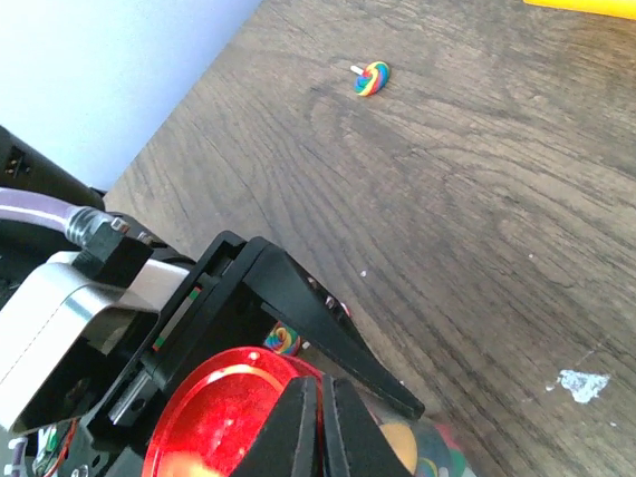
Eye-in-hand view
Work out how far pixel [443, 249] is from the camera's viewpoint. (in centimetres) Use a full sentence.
From the lens, pixel [443, 249] is about 23.4 centimeters away.
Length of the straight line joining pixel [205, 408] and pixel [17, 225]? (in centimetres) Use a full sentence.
Taking depth into account, pixel [205, 408] and pixel [17, 225] are 11.6 centimeters apart.
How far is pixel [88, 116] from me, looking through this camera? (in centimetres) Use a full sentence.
Pixel [88, 116] has a depth from the camera of 55.2 centimeters.
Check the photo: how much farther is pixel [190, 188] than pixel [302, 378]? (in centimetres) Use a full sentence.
Depth-wise, pixel [190, 188] exceeds pixel [302, 378] by 33.8 centimeters.
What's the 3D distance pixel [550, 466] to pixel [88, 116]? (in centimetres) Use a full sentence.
Between pixel [550, 466] and pixel [88, 116], the distance is 59.6 centimeters.
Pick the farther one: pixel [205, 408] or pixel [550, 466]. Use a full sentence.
Comparing pixel [550, 466] and pixel [205, 408], the more distant object is pixel [550, 466].
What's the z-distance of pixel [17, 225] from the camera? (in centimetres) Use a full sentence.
The distance between the lens and pixel [17, 225] is 17.2 centimeters.
